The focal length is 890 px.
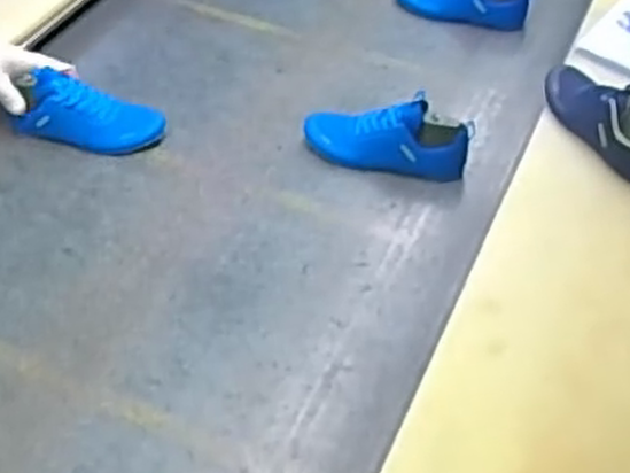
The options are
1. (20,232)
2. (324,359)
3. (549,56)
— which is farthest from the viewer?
(549,56)

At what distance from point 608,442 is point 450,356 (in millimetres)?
181

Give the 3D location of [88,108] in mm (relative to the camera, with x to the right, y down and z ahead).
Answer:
(-312, -180, 1237)

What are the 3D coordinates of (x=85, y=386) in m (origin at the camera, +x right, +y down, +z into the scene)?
(-0.249, 0.161, 1.005)

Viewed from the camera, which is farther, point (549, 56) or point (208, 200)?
point (549, 56)

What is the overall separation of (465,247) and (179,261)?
364mm

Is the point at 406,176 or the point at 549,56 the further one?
the point at 549,56

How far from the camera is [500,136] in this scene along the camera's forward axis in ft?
4.262

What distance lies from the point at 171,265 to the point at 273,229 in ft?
0.453

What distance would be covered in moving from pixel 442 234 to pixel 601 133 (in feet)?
0.835

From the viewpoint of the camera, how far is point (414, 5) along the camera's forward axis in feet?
4.971

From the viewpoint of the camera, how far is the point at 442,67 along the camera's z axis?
143.9 cm

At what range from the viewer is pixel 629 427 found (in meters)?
0.910

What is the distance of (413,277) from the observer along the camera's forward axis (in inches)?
43.83

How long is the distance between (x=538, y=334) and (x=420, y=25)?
699 millimetres

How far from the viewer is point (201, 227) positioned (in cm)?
115.7

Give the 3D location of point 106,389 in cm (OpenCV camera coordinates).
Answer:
(-22.7, 16.5, 100.4)

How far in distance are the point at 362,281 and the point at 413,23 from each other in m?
0.591

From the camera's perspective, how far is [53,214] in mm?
1189

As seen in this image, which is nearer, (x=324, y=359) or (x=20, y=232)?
(x=324, y=359)

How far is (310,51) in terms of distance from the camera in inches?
56.66

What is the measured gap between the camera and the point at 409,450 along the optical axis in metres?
0.891

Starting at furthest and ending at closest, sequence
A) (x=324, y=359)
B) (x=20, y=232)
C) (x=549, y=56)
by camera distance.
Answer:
(x=549, y=56) > (x=20, y=232) > (x=324, y=359)
